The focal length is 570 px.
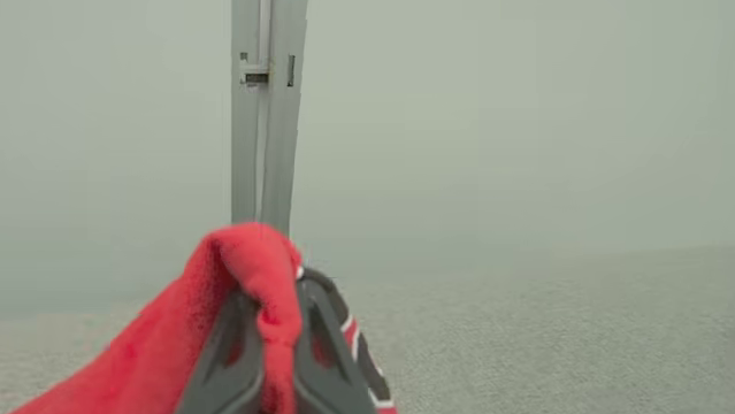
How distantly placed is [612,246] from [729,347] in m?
0.541

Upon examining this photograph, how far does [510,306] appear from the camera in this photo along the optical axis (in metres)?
0.460

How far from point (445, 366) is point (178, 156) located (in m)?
0.420

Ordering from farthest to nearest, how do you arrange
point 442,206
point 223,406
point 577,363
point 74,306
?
point 442,206 → point 74,306 → point 577,363 → point 223,406

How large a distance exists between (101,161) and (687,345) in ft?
1.891

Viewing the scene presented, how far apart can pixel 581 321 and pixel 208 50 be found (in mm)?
452

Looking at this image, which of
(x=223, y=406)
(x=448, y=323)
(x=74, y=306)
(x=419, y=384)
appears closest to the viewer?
(x=223, y=406)

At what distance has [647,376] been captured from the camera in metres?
0.392

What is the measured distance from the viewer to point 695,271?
1.881 feet

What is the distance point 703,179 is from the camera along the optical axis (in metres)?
0.985

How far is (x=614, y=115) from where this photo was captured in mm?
859

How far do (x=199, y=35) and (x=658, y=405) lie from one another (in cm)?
52.8

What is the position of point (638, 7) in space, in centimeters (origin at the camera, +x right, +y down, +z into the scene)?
(33.2, -24.7, 80.0)

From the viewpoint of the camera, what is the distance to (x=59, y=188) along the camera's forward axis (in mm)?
598

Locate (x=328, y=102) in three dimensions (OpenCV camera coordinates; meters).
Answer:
(-0.049, -0.123, 0.686)

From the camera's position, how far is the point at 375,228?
0.786 meters

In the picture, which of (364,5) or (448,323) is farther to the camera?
(364,5)

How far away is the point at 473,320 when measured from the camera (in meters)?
0.429

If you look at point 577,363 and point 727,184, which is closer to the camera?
point 577,363

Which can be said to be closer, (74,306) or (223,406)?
(223,406)

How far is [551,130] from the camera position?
0.829 m

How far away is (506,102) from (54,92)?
549mm

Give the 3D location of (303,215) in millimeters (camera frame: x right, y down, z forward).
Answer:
(-85, 11, 737)
